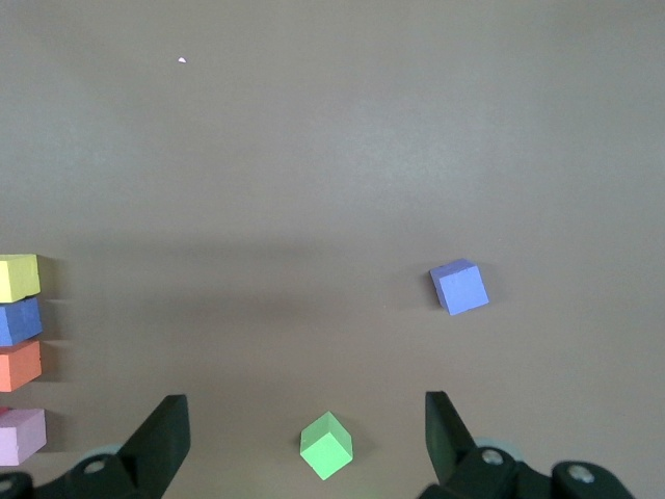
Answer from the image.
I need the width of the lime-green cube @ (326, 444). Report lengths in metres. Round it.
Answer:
0.08m
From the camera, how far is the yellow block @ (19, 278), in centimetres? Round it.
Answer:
60cm
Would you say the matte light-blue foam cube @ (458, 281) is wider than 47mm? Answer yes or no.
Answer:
yes
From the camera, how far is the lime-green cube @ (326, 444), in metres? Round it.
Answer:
0.62m
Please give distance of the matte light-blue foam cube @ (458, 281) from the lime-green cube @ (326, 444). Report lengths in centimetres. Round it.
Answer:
32cm
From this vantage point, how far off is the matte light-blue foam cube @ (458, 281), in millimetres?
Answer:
574mm
